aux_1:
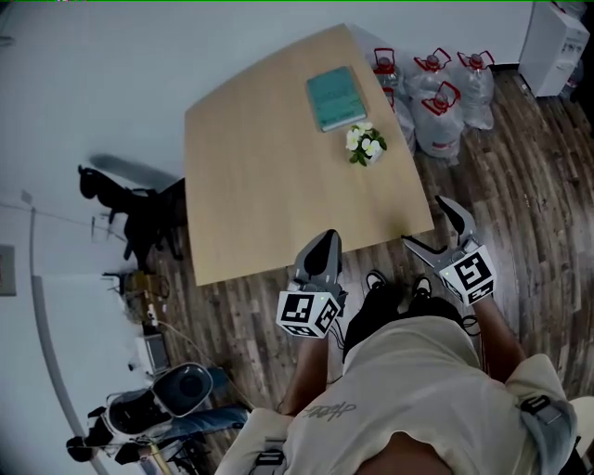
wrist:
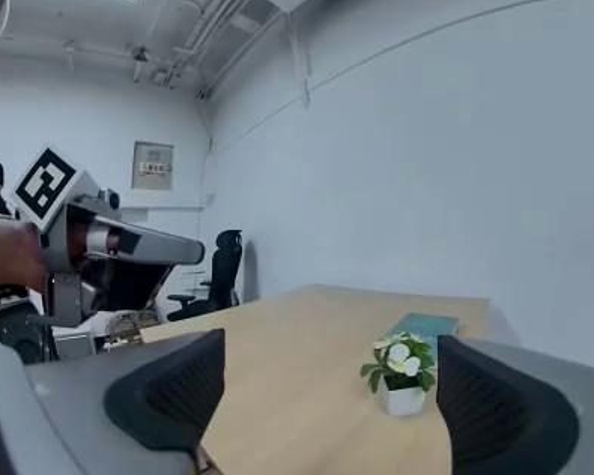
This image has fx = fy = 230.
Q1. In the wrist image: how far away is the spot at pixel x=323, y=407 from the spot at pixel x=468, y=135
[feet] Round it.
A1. approximately 4 ft

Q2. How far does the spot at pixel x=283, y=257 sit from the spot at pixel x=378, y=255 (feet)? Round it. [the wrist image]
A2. approximately 3 ft

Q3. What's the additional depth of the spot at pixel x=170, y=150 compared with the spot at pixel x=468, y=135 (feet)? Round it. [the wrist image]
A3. approximately 6 ft

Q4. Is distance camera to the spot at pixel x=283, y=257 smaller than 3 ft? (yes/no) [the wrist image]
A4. no

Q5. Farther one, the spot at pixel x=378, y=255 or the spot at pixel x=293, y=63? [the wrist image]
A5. the spot at pixel x=293, y=63

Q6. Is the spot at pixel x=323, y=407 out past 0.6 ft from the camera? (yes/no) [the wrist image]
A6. yes

